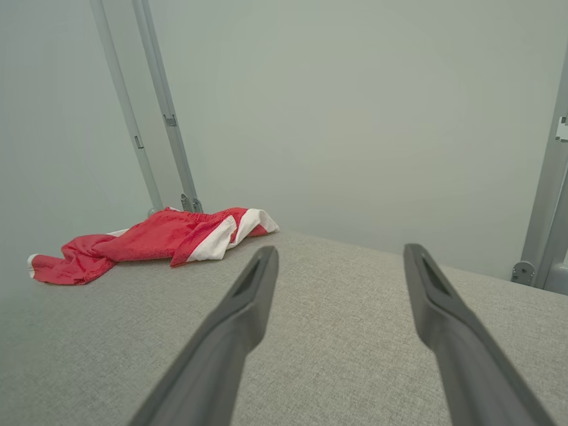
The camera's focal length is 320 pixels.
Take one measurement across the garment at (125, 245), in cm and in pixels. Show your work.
Physical span ≈ 35.8 cm
Opposite edges: (28, 263), (272, 219)
Span in pixels = √((272 − 28)² + (263 − 219)²) = 248 px
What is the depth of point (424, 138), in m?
0.607
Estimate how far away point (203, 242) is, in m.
0.403
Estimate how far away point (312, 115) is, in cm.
71.8
